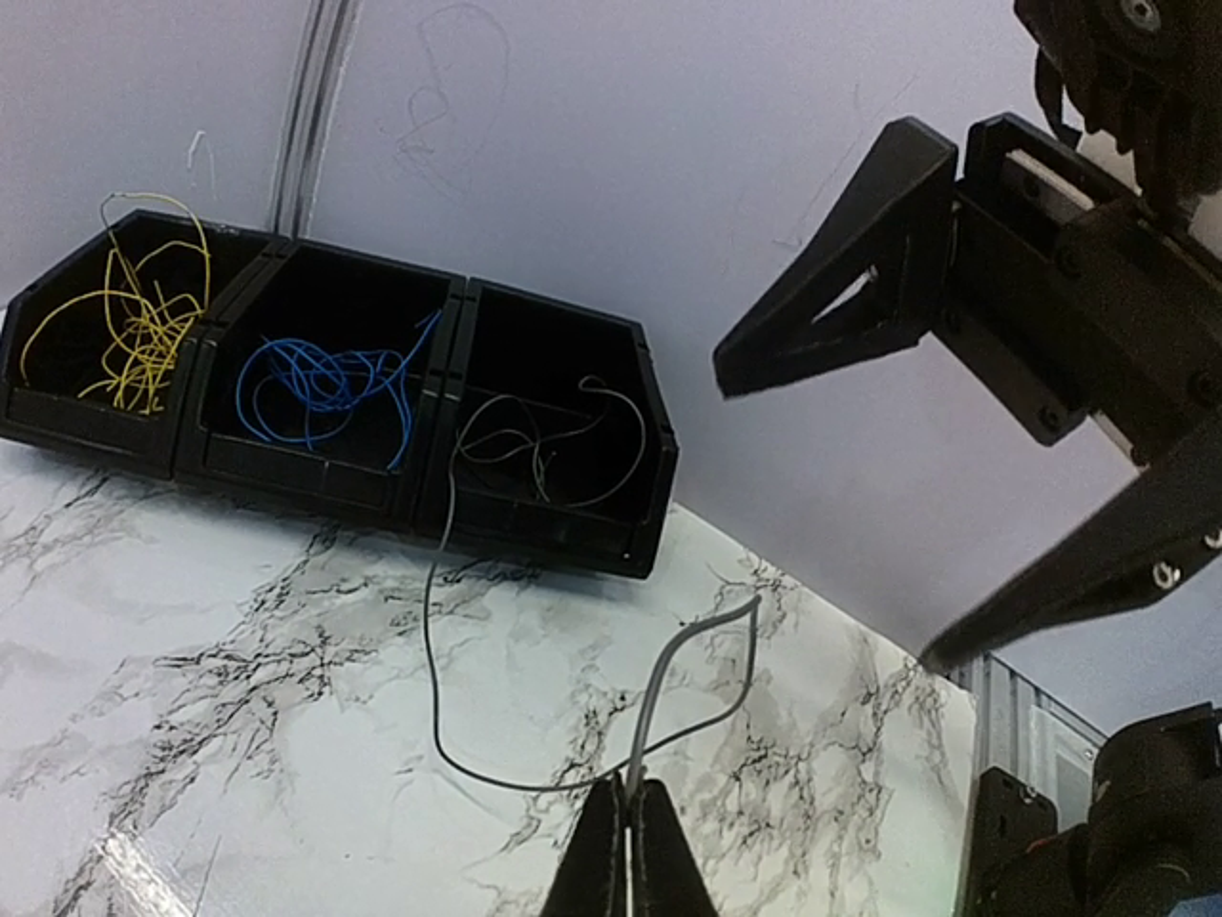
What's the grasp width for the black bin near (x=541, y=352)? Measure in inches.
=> 4.7 inches
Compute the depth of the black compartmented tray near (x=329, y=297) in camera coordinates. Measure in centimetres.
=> 37.8 centimetres
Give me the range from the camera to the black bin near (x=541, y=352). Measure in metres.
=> 0.425 metres
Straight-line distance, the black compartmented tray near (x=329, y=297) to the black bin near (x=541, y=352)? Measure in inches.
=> 5.8 inches
